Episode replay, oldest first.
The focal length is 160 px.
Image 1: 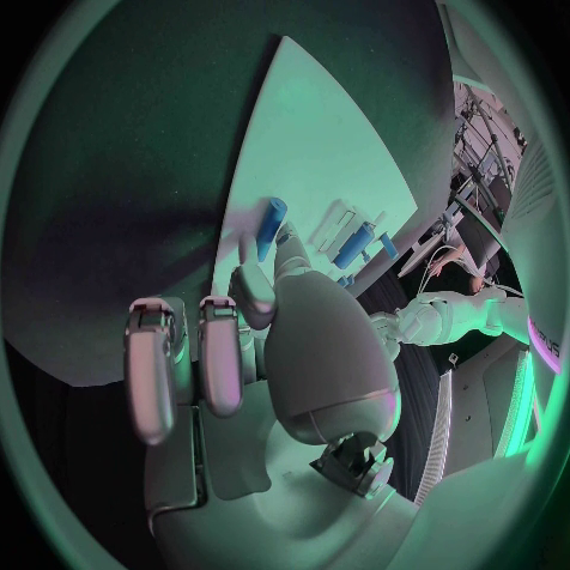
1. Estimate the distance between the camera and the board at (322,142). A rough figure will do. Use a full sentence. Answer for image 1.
The z-distance from the camera to the board at (322,142) is 96 mm.
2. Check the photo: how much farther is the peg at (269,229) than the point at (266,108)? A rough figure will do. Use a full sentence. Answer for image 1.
The additional distance from the camera to the peg at (269,229), beyond the point at (266,108), is 56 mm.
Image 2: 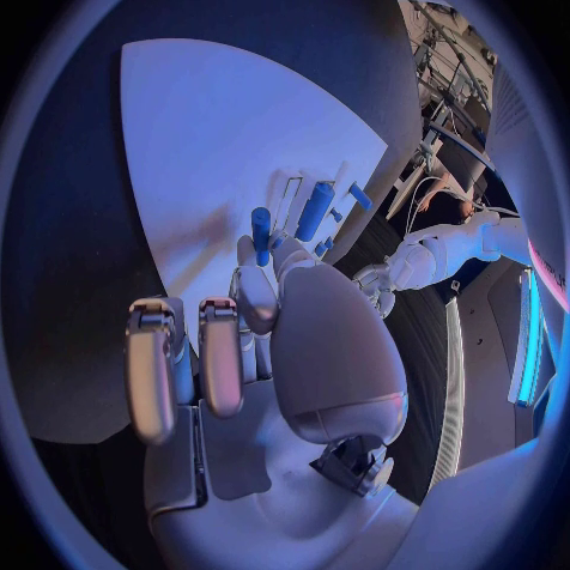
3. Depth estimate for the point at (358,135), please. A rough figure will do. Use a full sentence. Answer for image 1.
The distance from the camera to the point at (358,135) is 102 mm.
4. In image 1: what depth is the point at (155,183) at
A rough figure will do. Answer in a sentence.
The distance between the camera and the point at (155,183) comes out to 68 mm.
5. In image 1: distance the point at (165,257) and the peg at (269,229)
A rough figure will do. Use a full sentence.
Going straight from the point at (165,257) to the peg at (269,229) covers 87 mm.
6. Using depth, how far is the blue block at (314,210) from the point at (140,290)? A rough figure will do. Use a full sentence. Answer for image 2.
The segment joining the blue block at (314,210) and the point at (140,290) has a length of 175 mm.
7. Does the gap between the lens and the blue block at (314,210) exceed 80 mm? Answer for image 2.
yes
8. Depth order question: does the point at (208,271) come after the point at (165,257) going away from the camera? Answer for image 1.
yes
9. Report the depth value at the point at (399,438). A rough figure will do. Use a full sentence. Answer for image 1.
From where the picture was taken, the point at (399,438) is about 961 mm away.
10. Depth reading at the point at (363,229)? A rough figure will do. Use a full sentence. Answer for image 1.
The z-distance from the camera to the point at (363,229) is 171 mm.
